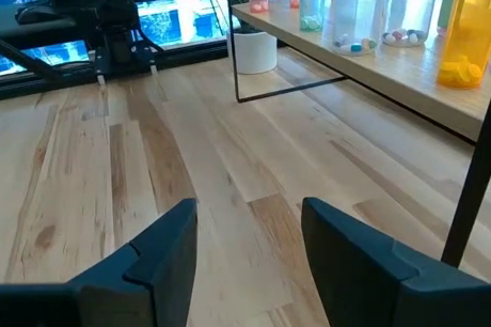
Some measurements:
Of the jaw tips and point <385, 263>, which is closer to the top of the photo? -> the jaw tips
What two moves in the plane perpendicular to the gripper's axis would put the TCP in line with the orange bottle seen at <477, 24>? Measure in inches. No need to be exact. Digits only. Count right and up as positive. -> [5, 2]
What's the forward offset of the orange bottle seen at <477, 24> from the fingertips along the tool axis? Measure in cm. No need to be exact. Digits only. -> 9
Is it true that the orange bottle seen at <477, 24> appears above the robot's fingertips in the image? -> yes
